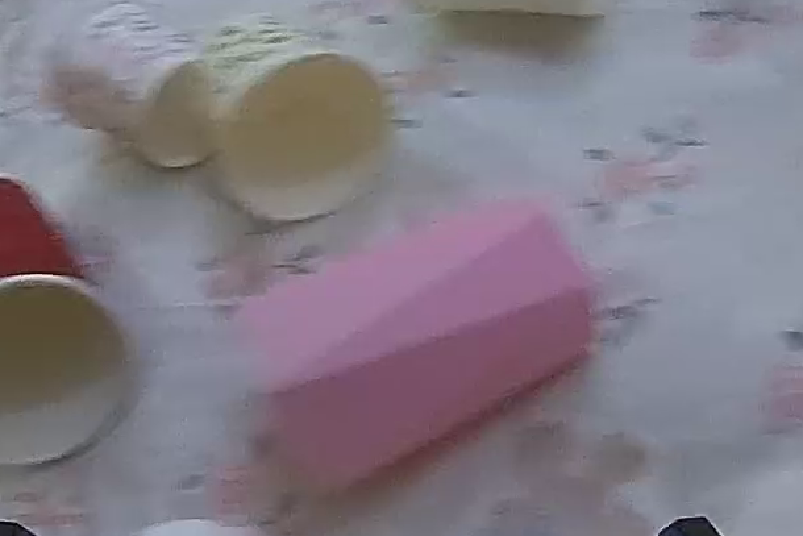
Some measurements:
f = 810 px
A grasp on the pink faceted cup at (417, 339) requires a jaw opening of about 6 cm.
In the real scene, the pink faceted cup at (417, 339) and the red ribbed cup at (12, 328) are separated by 16 cm, point to point.
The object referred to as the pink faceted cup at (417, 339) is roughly 10 cm long.
